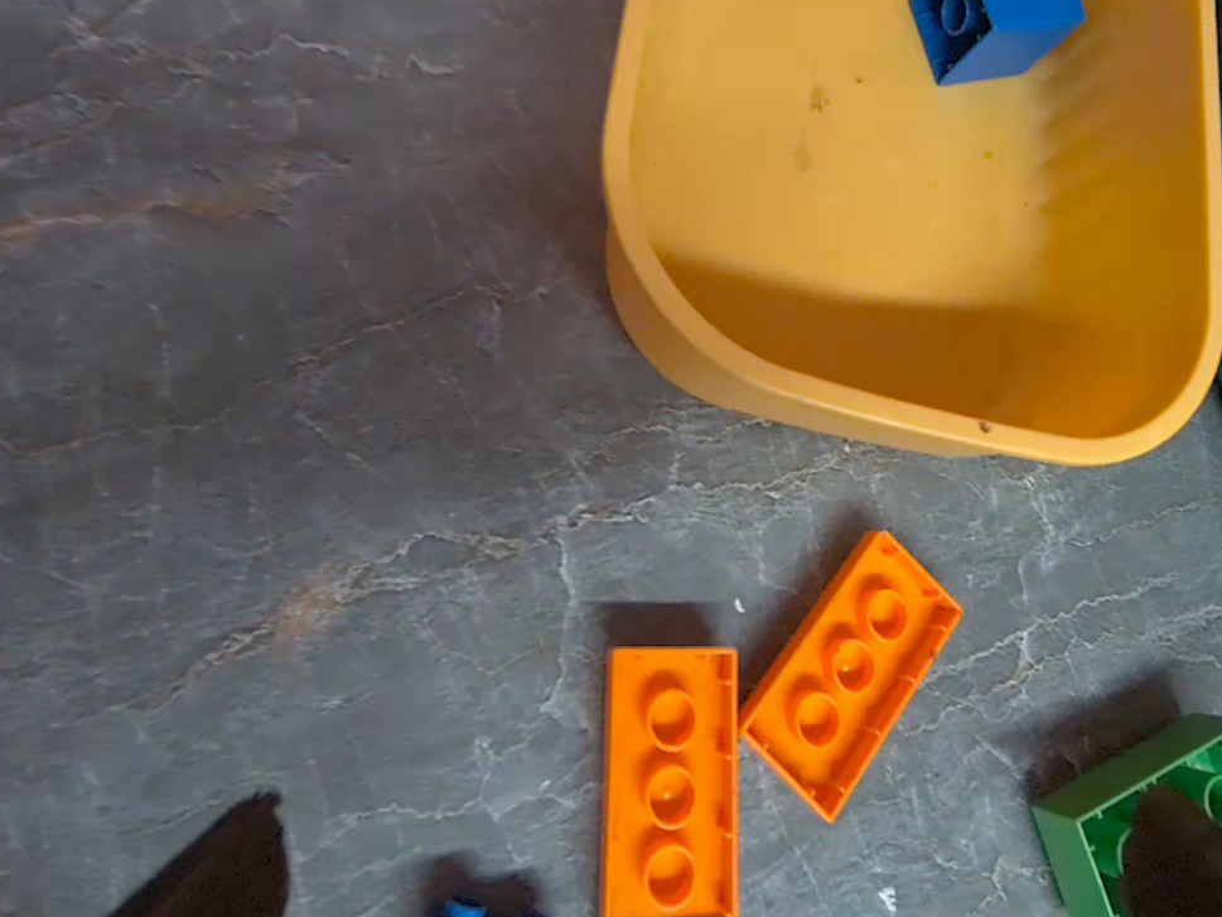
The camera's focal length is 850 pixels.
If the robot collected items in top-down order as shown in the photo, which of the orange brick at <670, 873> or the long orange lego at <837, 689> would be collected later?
the orange brick

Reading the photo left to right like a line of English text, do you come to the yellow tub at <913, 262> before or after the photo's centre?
after

